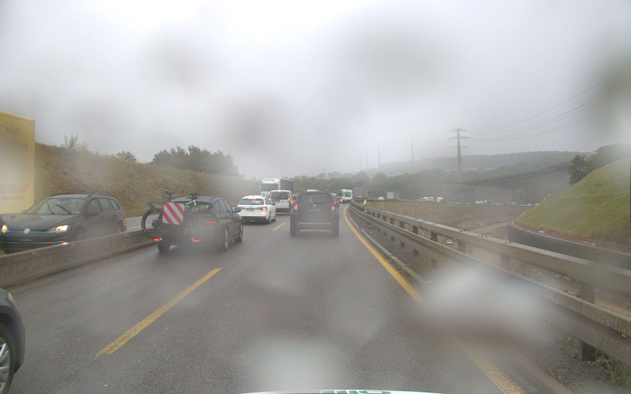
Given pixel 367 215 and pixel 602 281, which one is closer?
pixel 602 281

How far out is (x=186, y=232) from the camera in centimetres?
1254

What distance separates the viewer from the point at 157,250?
12384mm

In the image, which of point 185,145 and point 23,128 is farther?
point 23,128

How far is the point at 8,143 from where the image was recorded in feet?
51.0

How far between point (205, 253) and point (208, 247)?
25 cm

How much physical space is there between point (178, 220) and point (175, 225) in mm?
126

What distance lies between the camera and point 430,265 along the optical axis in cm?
1074

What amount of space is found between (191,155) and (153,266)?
2.63 metres

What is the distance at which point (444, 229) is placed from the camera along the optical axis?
9601 millimetres

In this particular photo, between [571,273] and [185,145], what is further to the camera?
[185,145]

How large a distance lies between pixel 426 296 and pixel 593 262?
362 centimetres

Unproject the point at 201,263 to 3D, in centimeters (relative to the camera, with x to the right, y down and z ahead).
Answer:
(-287, 159, 1277)

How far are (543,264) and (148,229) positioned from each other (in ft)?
40.0

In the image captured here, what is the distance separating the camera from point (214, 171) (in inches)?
502

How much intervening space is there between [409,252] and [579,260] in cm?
840

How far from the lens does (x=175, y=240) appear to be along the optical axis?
12.5 metres

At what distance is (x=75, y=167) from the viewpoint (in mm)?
52019

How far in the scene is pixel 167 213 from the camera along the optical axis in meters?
12.5

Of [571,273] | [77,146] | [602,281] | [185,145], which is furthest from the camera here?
[77,146]

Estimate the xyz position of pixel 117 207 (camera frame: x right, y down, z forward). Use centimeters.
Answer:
(-465, 29, 1211)

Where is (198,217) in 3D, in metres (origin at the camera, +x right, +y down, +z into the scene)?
(-2.95, 0.55, 12.83)

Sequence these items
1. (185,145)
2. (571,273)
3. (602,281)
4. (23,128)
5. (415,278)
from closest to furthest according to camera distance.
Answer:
(602,281) → (571,273) → (415,278) → (185,145) → (23,128)
